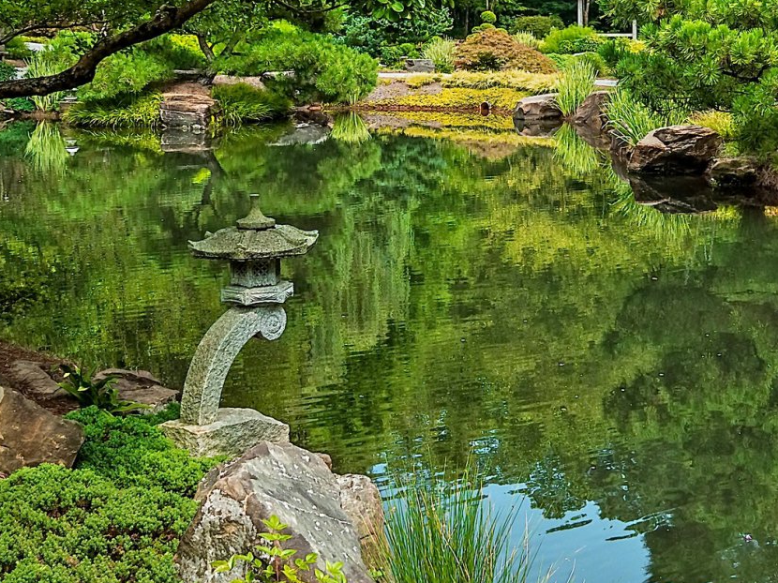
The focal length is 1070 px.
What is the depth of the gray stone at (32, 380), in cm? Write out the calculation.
Edge pixels: (6, 362), (66, 405)
Physical size ≈ 33.3 cm
Size in pixels = √((66 − 6)² + (405 − 362)²) = 74 px
Depth = focal length × physical size / size in pixels = 1070 × 33.3 / 74 = 481.5 cm
